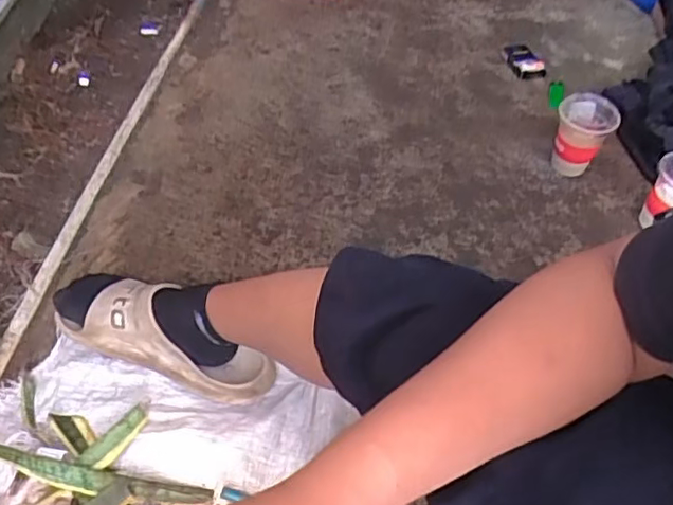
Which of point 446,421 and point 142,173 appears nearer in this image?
point 446,421

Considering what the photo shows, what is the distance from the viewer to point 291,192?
41.30 inches

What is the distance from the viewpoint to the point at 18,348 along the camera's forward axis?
0.813 metres

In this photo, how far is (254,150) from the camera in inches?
43.67

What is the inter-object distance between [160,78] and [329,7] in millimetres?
449

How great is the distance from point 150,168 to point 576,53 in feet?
3.197

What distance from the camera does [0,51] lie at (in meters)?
1.068

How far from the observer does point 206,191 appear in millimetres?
1039

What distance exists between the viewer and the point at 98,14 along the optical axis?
48.98 inches

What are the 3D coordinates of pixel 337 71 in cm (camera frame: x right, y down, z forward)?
(0.1, -36.0, 129.7)

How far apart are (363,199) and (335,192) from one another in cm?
4.6

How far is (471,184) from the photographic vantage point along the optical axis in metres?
1.089

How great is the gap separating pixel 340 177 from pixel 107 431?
0.541 metres

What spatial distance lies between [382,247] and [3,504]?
0.596 meters

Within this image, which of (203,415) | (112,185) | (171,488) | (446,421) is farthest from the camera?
(112,185)

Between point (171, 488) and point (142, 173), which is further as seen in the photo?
point (142, 173)

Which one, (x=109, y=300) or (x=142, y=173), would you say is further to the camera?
(x=142, y=173)

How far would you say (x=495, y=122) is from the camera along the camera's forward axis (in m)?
1.229

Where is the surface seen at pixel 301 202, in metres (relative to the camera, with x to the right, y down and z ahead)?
(-0.057, -0.079, 1.037)

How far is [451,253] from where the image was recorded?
980mm

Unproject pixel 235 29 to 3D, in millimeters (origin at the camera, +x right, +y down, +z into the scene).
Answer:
(-207, -456, 1332)

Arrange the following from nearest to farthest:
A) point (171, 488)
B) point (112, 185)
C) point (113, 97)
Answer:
point (171, 488) → point (112, 185) → point (113, 97)

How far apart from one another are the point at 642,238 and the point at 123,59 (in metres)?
1.073
